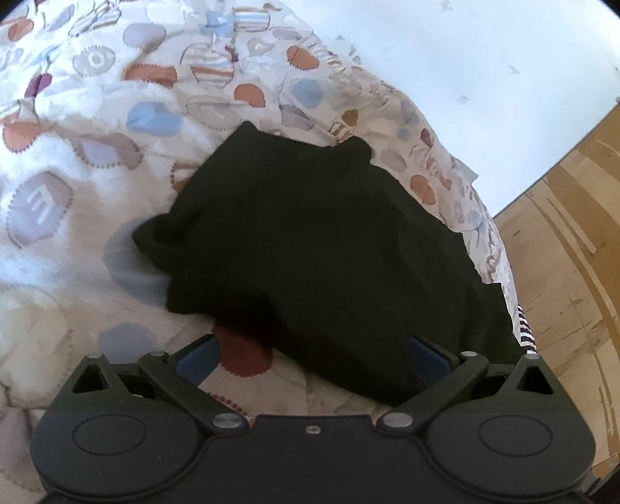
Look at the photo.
Is the point at (183, 300) in front of the point at (393, 187), as seen from the camera? Return JSON. Answer: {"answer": true}
Depth reading at the point at (352, 28)? Give it in m. Return JSON. Answer: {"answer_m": 0.947}
Calculate the distance from the point at (352, 28) to the point at (132, 164). Give it in m. Return JSON. Answer: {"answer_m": 1.293}
What's the camera's distance to the point at (222, 115)? Give it in m. Return JSON. Answer: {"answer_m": 0.270}
Report the point-to-point distance between the point at (183, 300) and the point at (222, 115). Give it in m. Return JSON. Answer: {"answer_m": 0.223}
distance camera the point at (447, 122)
Give it in m. Return JSON. Answer: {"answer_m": 1.143}
Check whether the distance from the camera to the point at (132, 164) exceeds 0.077 m. Return JSON. Answer: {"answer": true}
Tell me the distance from the viewpoint to the point at (363, 115). Give it in m. Return JSON. Answer: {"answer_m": 0.449}
